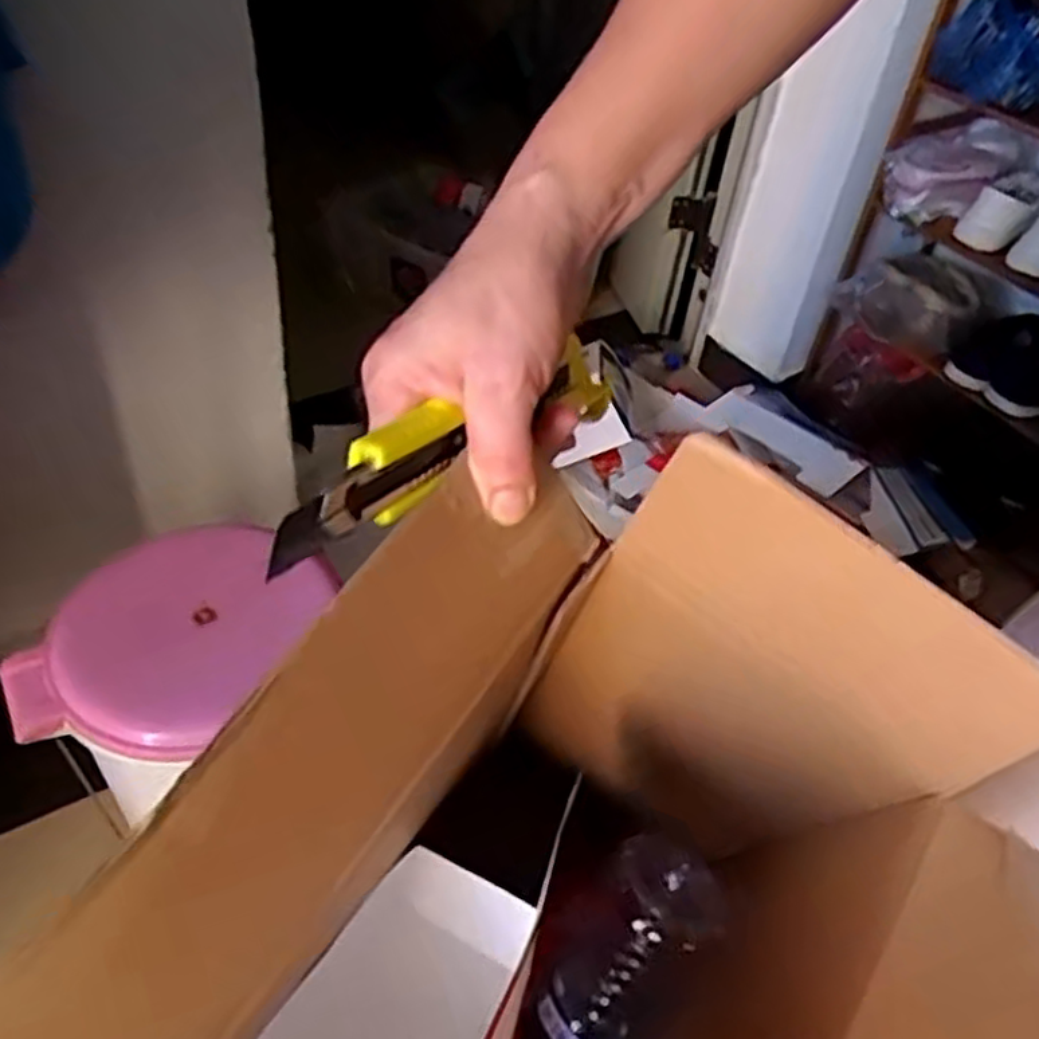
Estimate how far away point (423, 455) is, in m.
0.314
